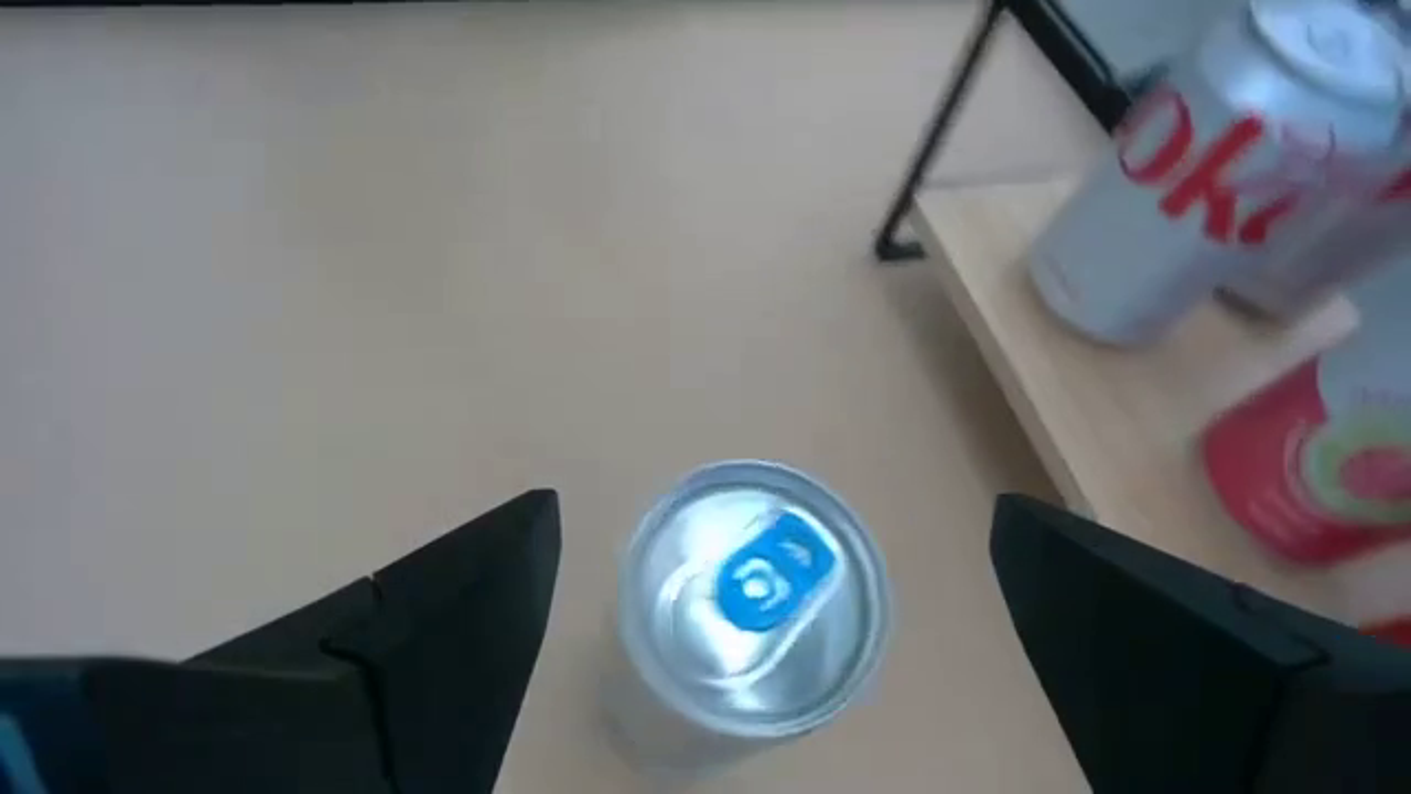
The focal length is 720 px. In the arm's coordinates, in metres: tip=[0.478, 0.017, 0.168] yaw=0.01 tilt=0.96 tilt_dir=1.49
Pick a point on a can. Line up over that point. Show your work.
Can: at (750, 594)
Going straight down, the gripper lands at: (746, 594)
Offset right in the image ≈ 0.001 m
Offset up in the image ≈ 0.000 m
Image right, in the arm's axes = (cos(yaw), sin(yaw)) = (cos(0.01), sin(0.01)) = (1.000, 0.010)
Image up, in the arm's axes = (-sin(yaw), cos(yaw)) = (-0.010, 1.000)
Move = offset right × image right + offset up × image up = 0.001 × (1.000, 0.010) + 0.000 × (-0.010, 1.000) = (0.001, 0.000) m
Goal = tip + move = (0.478, 0.017) + (0.001, 0.000) = (0.479, 0.017) m
Distance to move = √(0.001² + 0.000²) = 0.001 m
Lined up to begin with (within 0.02 m)? 0.001 < 0.02, so yes
